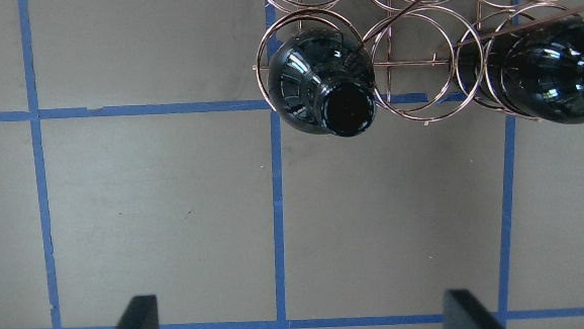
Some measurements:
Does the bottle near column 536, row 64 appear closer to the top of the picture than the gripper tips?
Yes
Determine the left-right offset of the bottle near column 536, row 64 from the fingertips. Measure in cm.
Right 17.0 centimetres
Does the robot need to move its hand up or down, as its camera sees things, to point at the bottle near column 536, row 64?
Up
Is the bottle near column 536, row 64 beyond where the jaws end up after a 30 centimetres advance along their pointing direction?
No
